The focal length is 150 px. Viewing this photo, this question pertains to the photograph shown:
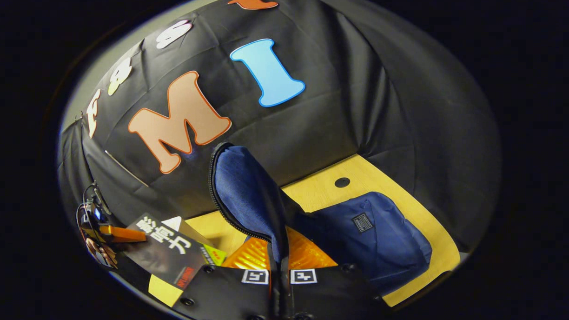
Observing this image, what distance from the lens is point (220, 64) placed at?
33.1cm

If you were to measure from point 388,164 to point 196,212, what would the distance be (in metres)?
0.930

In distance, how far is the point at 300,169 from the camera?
0.539 metres

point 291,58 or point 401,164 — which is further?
point 401,164

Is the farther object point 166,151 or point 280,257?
point 166,151

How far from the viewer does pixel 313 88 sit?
0.407m

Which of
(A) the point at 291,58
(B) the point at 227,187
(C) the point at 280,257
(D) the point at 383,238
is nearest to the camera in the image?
(C) the point at 280,257

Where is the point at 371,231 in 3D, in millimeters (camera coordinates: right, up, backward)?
(171, -154, -221)

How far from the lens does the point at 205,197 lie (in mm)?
557

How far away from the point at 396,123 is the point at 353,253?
21.77 inches

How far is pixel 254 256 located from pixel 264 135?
41.0 centimetres

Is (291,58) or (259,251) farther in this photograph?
(291,58)

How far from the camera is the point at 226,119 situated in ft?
1.346

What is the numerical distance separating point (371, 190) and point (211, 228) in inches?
24.90

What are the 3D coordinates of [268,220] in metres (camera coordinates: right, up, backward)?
(-0.011, -0.048, -0.097)

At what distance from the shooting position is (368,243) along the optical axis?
202 mm

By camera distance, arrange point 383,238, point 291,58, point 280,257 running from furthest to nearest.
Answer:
point 291,58
point 383,238
point 280,257

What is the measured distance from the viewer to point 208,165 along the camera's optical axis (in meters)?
0.474

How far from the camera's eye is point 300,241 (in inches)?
4.01

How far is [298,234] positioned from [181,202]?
68.3 centimetres

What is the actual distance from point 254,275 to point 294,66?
504 mm

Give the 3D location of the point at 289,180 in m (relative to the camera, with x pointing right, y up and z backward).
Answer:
(0.020, -0.086, -0.554)

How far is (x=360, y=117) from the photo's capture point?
47.1cm
